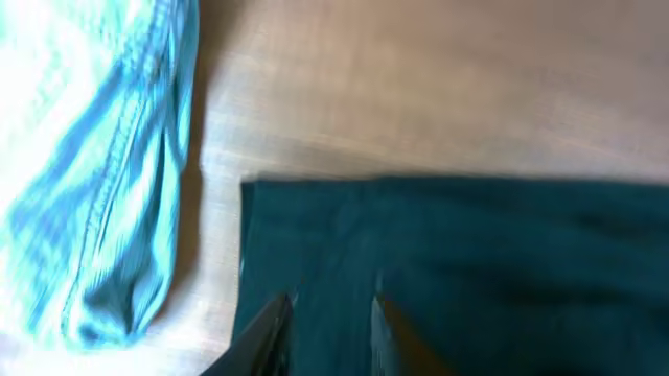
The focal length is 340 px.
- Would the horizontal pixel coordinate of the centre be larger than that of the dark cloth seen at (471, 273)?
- No
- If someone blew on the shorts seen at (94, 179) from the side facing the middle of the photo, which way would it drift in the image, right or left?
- Left
